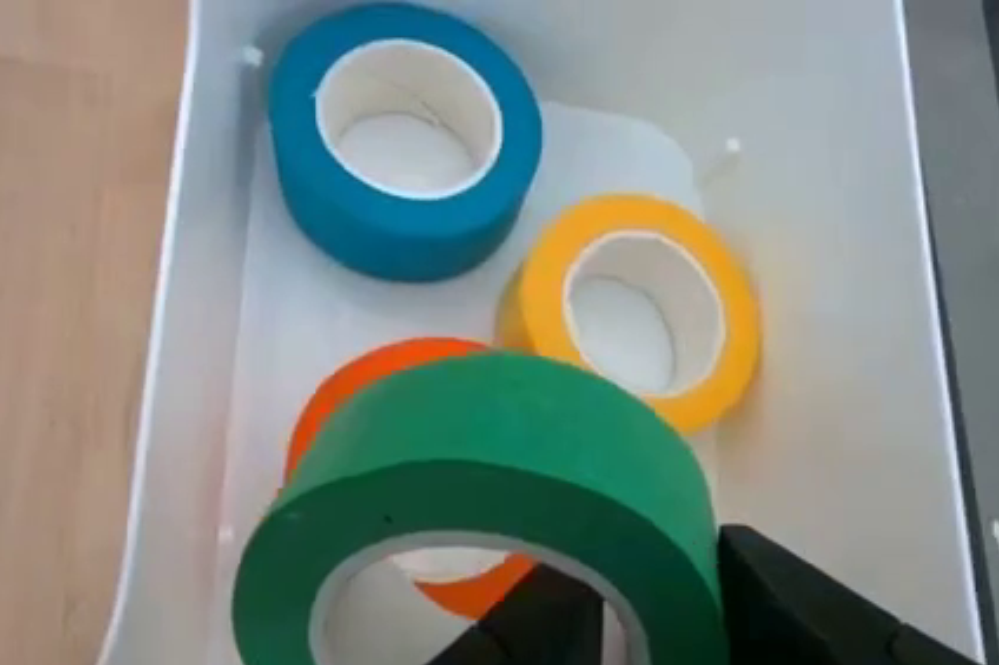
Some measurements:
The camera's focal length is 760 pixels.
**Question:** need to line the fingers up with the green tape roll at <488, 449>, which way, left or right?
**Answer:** The green tape roll at <488, 449> is positioned to the gripper's left.

